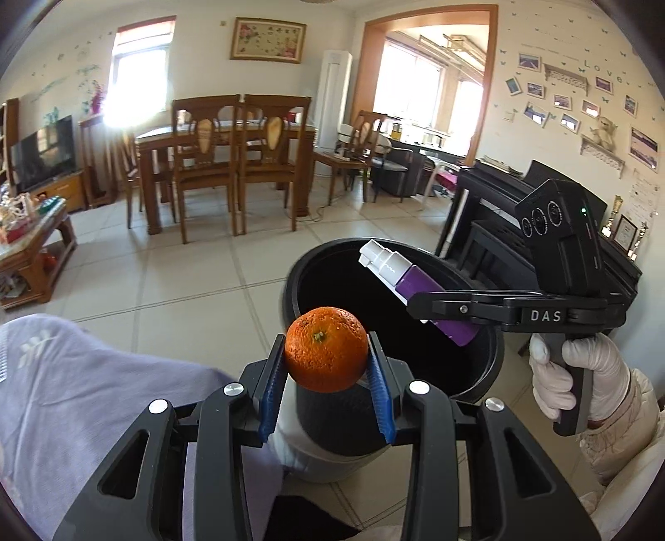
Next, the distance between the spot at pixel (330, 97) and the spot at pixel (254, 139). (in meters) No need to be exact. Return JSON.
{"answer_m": 1.90}

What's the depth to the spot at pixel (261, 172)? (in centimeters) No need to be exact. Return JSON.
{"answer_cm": 168}

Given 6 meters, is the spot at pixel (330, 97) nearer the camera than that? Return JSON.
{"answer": true}

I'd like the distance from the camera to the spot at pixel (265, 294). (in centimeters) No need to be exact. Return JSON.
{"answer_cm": 132}

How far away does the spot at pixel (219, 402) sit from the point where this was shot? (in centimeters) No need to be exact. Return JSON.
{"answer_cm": 7}

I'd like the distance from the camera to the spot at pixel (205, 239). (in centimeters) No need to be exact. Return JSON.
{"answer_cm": 169}

